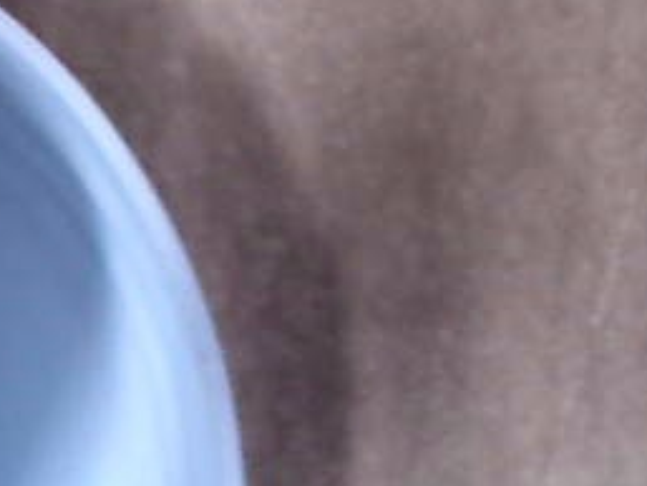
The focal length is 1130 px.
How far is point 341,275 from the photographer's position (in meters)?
0.18

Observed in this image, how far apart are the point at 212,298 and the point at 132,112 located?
0.117 ft

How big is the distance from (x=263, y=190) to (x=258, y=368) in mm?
30

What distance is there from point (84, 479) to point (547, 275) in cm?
8.2

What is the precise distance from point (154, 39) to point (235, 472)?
78mm

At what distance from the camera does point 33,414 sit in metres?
0.19

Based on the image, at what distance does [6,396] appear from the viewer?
0.629 ft

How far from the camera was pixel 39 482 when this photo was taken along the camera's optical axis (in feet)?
0.61

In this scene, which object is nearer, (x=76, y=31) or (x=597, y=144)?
(x=597, y=144)

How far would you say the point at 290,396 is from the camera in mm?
183

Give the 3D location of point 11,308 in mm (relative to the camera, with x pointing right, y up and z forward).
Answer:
(-54, -11, 193)

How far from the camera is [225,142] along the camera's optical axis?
0.19 metres

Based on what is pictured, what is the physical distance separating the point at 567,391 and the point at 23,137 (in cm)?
9.6

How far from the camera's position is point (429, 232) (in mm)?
181

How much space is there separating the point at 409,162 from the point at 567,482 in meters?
0.06

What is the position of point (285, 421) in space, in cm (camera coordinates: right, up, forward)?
(-0.6, -2.9, 18.3)

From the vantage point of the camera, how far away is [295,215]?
0.612 feet

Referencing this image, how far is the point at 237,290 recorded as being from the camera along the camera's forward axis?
0.19m

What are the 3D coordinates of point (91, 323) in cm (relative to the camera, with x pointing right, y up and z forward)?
(-3.9, -1.3, 18.7)
